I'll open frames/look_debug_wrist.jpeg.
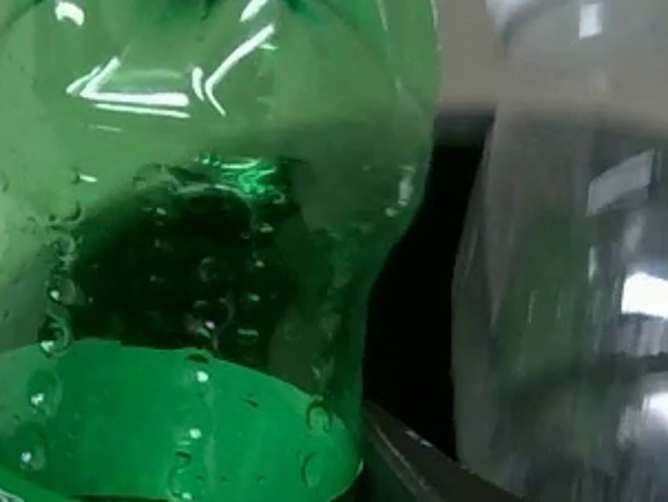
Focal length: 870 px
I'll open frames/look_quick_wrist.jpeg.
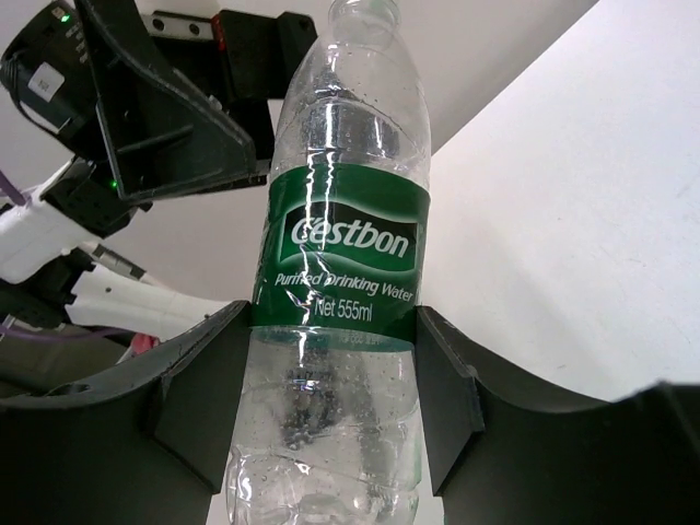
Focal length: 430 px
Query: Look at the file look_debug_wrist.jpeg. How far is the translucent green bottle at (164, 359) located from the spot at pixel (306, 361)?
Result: Roughly 1.8 centimeters in a straight line.
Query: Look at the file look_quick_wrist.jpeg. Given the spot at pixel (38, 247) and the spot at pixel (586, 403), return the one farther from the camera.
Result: The spot at pixel (38, 247) is farther.
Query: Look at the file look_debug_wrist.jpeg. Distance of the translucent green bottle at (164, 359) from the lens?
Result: It's about 10.2 centimeters away.
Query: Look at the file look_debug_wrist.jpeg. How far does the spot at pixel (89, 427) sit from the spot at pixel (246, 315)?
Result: Around 2.3 centimeters, point to point.
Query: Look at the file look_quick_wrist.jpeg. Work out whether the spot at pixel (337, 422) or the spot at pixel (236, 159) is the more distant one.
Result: I'd go with the spot at pixel (236, 159).
